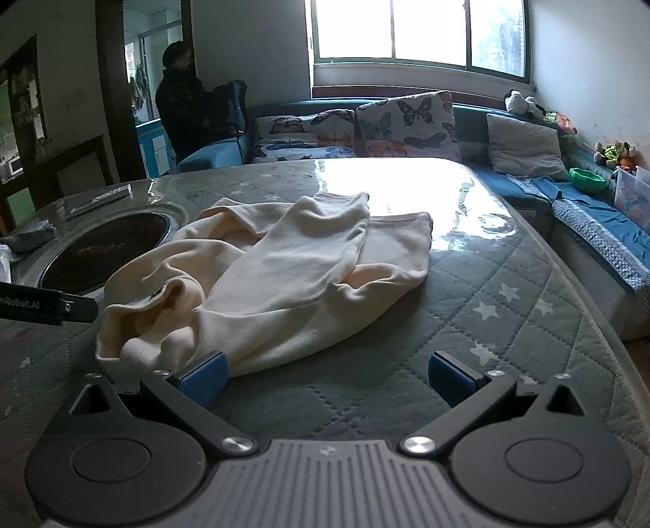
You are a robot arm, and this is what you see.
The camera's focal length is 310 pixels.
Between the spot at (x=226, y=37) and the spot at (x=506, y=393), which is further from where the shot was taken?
spot at (x=226, y=37)
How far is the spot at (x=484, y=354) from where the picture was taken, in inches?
7.4
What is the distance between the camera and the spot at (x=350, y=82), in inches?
87.0
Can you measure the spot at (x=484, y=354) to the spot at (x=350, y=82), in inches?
100.3
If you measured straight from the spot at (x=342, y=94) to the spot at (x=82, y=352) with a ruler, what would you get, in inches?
87.7
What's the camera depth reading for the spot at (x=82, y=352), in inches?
7.3
